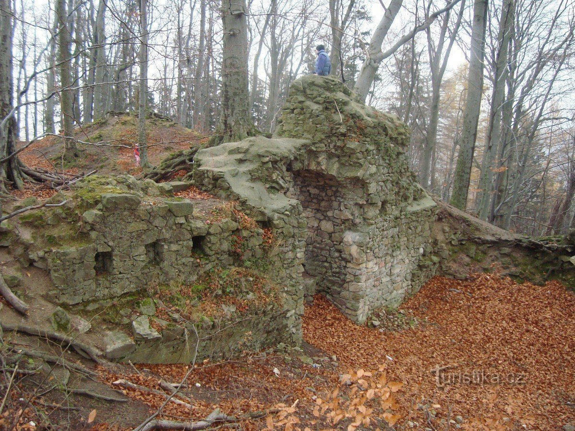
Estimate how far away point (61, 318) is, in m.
3.75
